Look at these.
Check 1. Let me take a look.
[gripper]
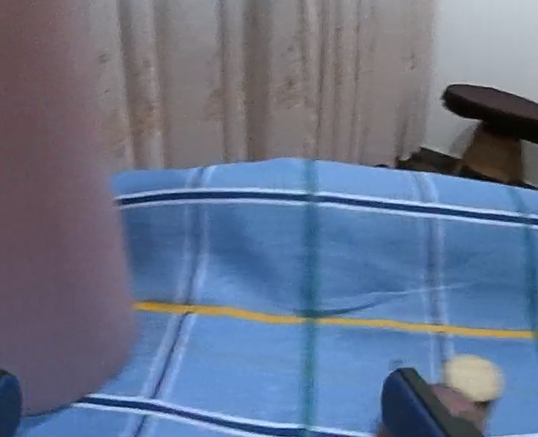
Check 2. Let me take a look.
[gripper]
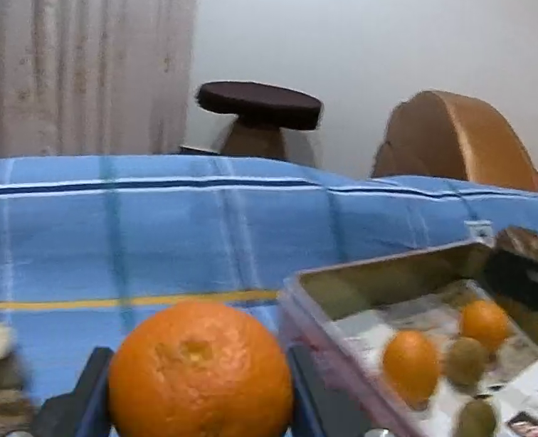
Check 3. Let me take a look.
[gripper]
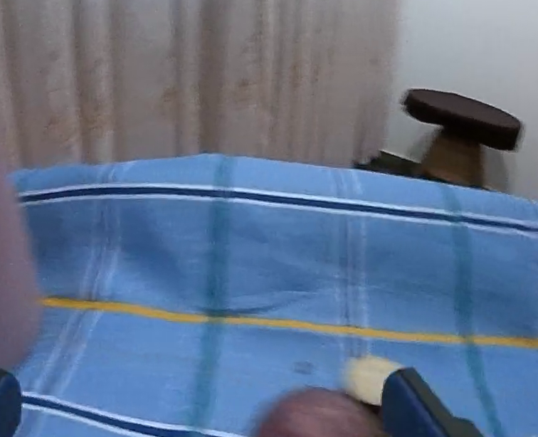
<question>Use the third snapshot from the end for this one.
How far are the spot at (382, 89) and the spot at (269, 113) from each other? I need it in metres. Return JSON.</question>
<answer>{"estimate_m": 0.869}</answer>
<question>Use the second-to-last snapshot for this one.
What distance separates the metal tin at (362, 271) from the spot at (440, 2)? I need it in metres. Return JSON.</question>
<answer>{"estimate_m": 2.438}</answer>
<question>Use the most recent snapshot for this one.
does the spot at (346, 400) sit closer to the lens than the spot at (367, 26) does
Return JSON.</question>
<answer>{"estimate": true}</answer>
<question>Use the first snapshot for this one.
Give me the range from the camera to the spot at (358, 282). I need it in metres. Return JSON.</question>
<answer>{"estimate_m": 0.262}</answer>
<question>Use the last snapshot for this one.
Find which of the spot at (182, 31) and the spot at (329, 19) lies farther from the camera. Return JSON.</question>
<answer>{"estimate": "spot at (329, 19)"}</answer>
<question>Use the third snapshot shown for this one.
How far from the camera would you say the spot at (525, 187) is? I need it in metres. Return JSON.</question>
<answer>{"estimate_m": 2.231}</answer>
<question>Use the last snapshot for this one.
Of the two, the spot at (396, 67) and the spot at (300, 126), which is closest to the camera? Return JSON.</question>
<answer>{"estimate": "spot at (300, 126)"}</answer>
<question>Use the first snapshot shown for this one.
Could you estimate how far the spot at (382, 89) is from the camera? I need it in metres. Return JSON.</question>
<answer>{"estimate_m": 1.911}</answer>
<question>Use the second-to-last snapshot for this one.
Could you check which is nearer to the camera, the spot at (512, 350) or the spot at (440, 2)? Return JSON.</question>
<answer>{"estimate": "spot at (512, 350)"}</answer>
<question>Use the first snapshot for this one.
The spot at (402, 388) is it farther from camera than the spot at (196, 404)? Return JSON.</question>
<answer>{"estimate": false}</answer>
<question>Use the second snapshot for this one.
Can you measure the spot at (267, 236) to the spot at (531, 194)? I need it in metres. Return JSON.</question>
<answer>{"estimate_m": 0.345}</answer>
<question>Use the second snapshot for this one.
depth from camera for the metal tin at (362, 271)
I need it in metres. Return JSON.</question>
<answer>{"estimate_m": 0.260}</answer>
